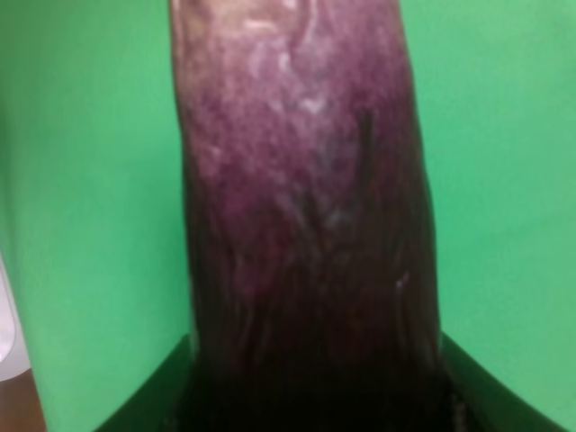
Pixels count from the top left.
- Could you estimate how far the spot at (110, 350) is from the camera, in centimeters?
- 31.7 cm.
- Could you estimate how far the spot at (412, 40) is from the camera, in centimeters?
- 29.8 cm.
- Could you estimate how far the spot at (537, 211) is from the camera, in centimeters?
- 32.3 cm.
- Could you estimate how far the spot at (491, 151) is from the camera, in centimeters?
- 31.3 cm.
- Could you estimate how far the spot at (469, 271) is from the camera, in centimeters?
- 32.5 cm.
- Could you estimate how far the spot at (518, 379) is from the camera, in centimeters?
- 34.1 cm.
